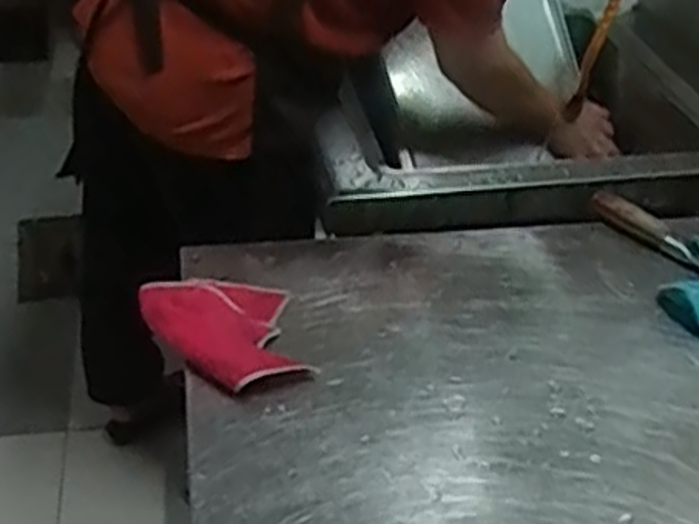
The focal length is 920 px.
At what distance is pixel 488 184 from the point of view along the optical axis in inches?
41.17

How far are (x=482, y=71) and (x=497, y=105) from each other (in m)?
0.073

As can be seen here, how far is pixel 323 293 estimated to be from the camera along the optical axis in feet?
2.909

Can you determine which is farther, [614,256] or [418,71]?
[418,71]

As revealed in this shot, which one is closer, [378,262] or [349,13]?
[378,262]

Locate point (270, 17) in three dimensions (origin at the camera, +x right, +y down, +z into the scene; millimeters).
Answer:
(-89, -278, 1041)

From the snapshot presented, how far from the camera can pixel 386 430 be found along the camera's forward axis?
0.754m

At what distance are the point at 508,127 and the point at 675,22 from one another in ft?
1.010

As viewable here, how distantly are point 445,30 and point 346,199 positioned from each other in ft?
0.891

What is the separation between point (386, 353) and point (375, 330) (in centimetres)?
3.3

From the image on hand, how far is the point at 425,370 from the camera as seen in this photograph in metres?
0.806

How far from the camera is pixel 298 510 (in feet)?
2.230

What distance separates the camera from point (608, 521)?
0.693 metres

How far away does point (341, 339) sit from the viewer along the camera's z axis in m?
0.827

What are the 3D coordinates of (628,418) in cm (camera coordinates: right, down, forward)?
(23.8, 13.4, 77.7)

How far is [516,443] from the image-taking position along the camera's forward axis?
0.747m

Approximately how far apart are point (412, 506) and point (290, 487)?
3.67 inches

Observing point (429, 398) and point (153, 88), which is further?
point (153, 88)

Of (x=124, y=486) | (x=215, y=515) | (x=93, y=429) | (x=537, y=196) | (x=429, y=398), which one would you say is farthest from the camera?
(x=93, y=429)

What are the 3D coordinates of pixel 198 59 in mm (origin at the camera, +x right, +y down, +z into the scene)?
(-187, -251, 1137)

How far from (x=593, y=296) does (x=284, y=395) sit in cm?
33.1

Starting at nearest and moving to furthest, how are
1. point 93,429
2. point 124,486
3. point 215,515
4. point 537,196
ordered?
point 215,515, point 537,196, point 124,486, point 93,429

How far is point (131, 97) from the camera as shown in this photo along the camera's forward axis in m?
1.163
